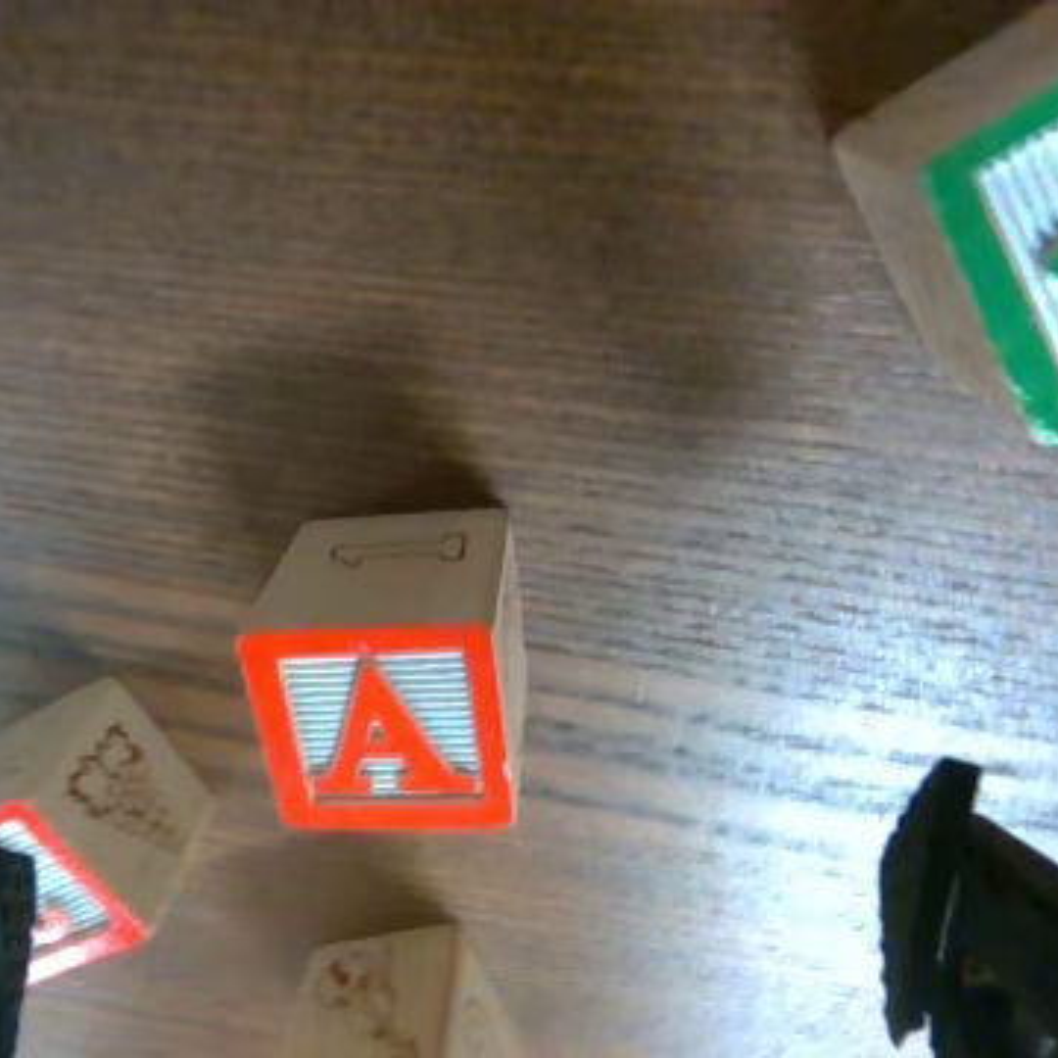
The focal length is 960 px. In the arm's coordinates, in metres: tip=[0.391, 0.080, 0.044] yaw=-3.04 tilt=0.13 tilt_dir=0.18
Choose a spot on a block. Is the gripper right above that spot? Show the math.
Block: at (386, 630)
Where the gripper would land: (428, 748)
Gap right in the picture ≈ -0.005 m
Gap up in the picture ≈ 0.016 m
Picture right, in the arm's axes = (cos(yaw), sin(yaw)) = (cos(-3.04), sin(-3.04)) = (-0.995, -0.101)
Picture up, in the arm's axes = (-sin(yaw), cos(yaw)) = (0.101, -0.995)
Move = gap right * picture right + gap up * picture up = -0.005 * (-0.995, -0.101) + 0.016 * (0.101, -0.995) = (0.007, -0.015) m
Goal = tip + move = (0.391, 0.080) + (0.007, -0.015) = (0.398, 0.065) m
Distance to move = sqrt(0.007^2 + (-0.015)^2) = 0.017 m
Lined up (within 0.02 m)? 0.017 < 0.02, so yes
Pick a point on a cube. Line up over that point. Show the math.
Cube: at (83, 789)
Where the gripper would land: (428, 748)
Gap right in the picture ≈ -0.051 m
Gap up in the picture ≈ -0.021 m
Picture right, in the arm's axes = (cos(yaw), sin(yaw)) = (cos(-3.04), sin(-3.04)) = (-0.995, -0.101)
Picture up, in the arm's axes = (-sin(yaw), cos(yaw)) = (0.101, -0.995)
Move = gap right * picture right + gap up * picture up = -0.051 * (-0.995, -0.101) + (-0.021) * (0.101, -0.995) = (0.049, 0.026) m
Goal = tip + move = (0.391, 0.080) + (0.049, 0.026) = (0.440, 0.106) m
Distance to move = sqrt(0.049^2 + 0.026^2) = 0.055 m
Lined up to begin with (within 0.02 m)? 0.055 >= 0.02, so no
